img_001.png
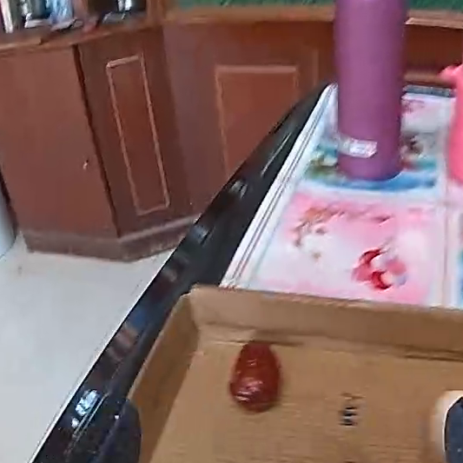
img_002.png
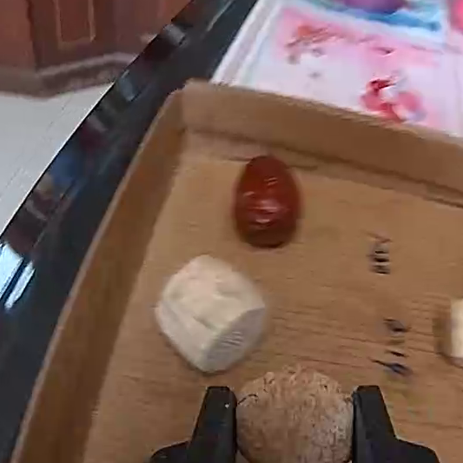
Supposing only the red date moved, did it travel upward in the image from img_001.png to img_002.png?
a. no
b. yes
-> b. yes
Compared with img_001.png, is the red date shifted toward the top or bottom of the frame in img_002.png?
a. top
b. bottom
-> a. top
